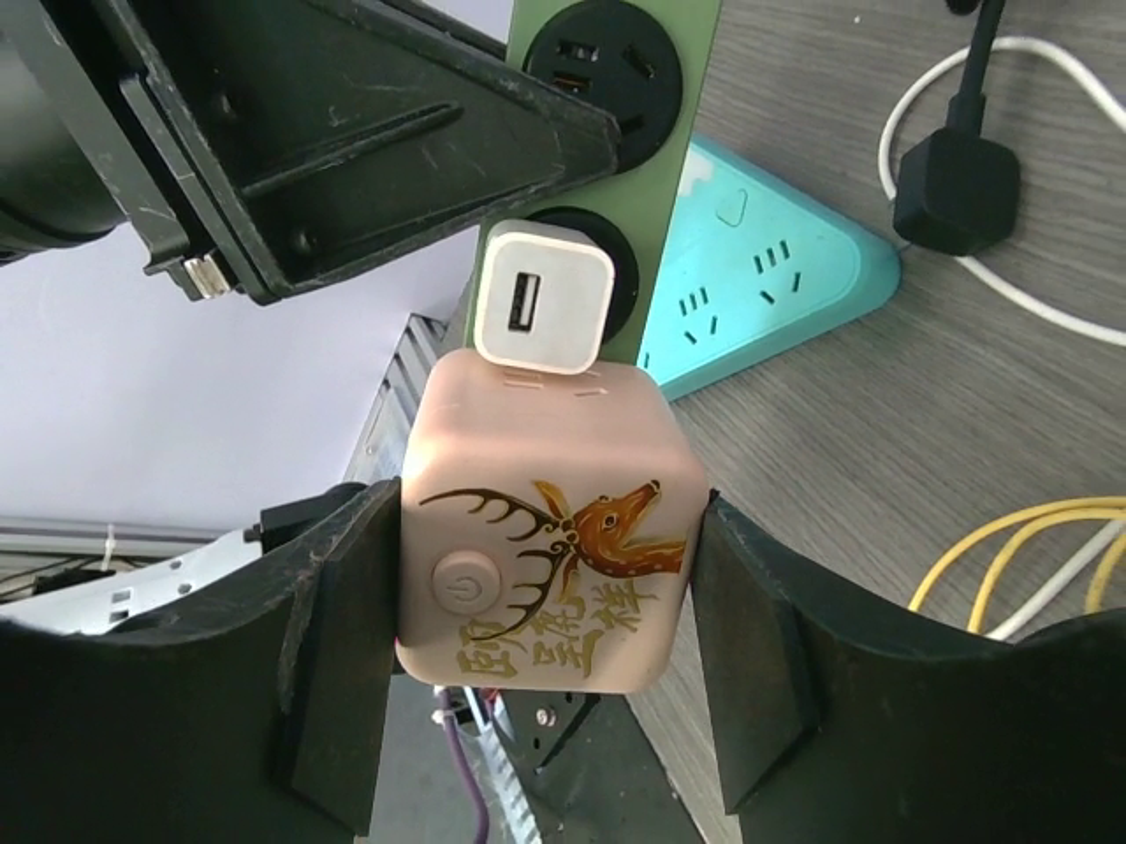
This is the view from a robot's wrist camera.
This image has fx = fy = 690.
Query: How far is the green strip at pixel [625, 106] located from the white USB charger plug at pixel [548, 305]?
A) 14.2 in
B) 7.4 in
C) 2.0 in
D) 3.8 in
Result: C
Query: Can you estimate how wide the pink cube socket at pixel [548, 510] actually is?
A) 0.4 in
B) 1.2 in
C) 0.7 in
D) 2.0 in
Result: D
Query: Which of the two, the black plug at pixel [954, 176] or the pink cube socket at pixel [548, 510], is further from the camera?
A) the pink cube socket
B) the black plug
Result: B
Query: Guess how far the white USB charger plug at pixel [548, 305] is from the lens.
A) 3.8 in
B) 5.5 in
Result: B
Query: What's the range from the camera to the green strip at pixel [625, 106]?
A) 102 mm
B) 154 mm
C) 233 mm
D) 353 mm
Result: B
